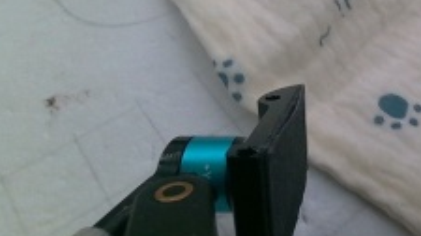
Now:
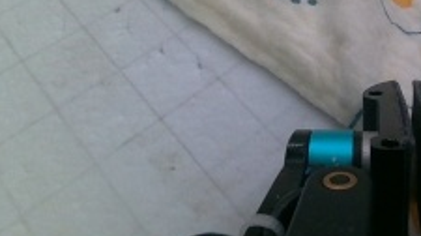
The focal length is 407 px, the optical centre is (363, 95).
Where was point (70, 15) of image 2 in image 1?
[160, 141]
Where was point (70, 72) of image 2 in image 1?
hidden
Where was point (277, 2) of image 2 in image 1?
[386, 139]
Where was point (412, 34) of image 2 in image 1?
out of view
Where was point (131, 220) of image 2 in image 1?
out of view
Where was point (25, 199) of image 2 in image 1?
out of view
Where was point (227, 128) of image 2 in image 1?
out of view
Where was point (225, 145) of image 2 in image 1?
out of view
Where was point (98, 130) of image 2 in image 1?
out of view
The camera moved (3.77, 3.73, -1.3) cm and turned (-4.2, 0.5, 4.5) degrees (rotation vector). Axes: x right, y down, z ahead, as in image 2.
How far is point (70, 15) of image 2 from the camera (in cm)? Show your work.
Same point in image 1: (160, 141)
Lens distortion: small
Corrected for the turn = (160, 141) rotated by (4.2, -0.5, -4.5) degrees = (160, 127)
Parallax in y = 127 - 15 = 112 px
Pixels from centre = 127 - 95 = 32 px
Depth = (focal length · move down - pixels from centre · move ahead) / parallax = (407 · 3.73 - 32 · (-1.3)) / 112 = (1518.11 - (-41.6)) / 112 = 1559.71 / 112 = 13.9 cm
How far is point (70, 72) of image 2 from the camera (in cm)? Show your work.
Same point in image 1: hidden, so can't triangulate
Depth ≈ 12.6 cm
